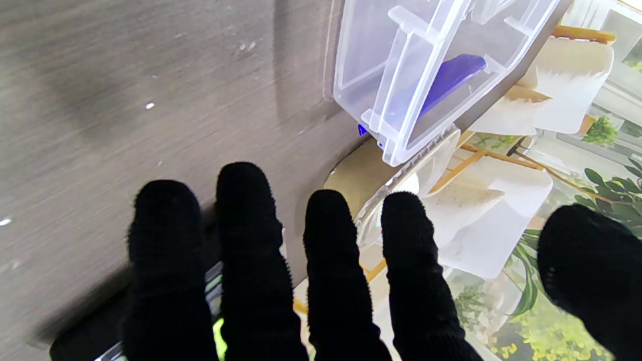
| sensor-to-point 304,108 distance (centimeters) | 25 |
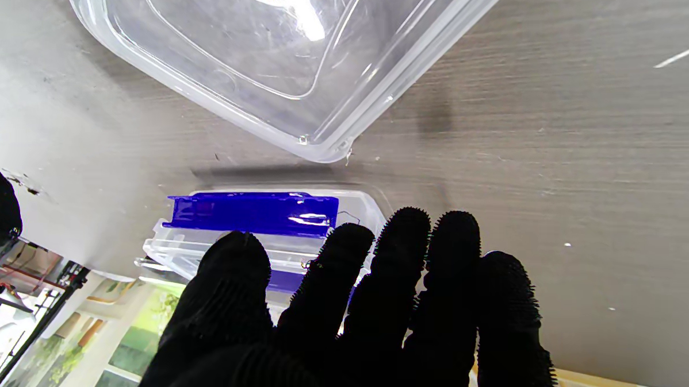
| sensor-to-point 409,144 distance (centimeters) | 18 |
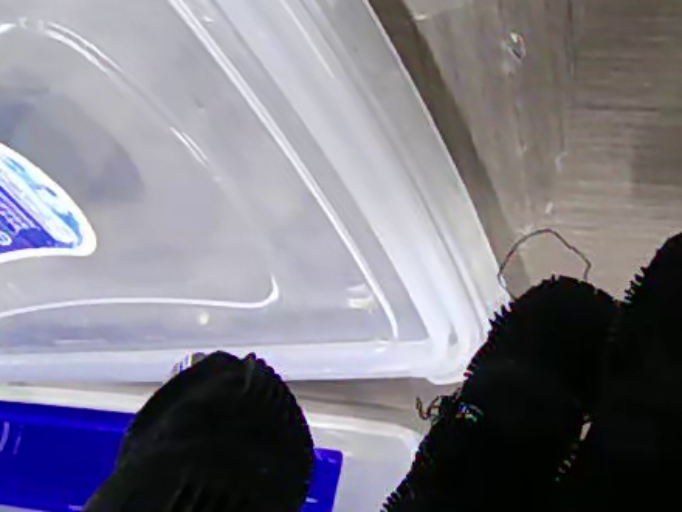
| sensor-to-point 555,402 distance (centimeters) | 12 |
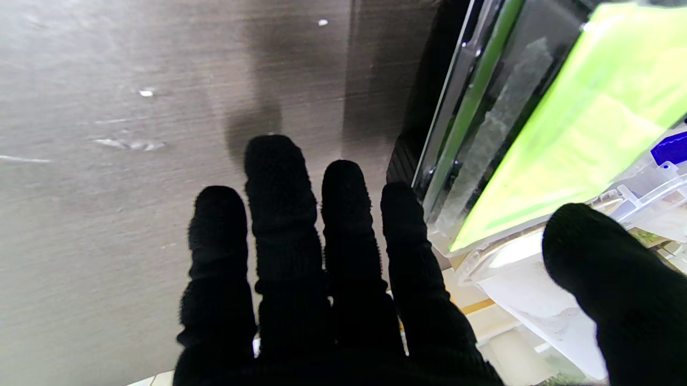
| sensor-to-point 212,197 distance (centimeters) | 10 |
